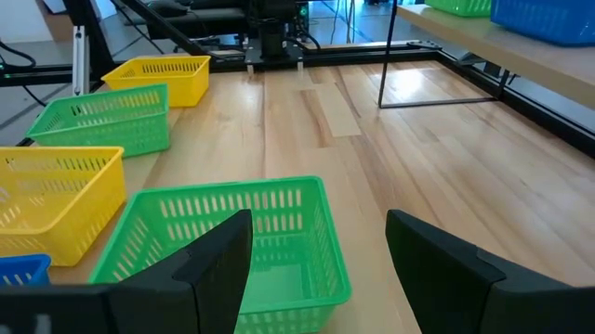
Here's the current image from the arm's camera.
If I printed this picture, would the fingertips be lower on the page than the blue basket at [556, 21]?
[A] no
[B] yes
B
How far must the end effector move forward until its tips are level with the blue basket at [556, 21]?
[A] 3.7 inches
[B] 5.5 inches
B
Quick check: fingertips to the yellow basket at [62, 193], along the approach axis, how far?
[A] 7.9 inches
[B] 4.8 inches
A
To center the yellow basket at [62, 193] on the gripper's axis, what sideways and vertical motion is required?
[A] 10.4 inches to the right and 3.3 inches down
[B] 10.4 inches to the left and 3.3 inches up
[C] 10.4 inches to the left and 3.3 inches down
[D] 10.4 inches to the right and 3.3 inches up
C
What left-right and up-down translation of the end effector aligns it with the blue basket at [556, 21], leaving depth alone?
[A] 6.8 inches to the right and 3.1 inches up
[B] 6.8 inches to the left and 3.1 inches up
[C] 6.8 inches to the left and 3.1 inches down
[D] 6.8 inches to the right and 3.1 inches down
A
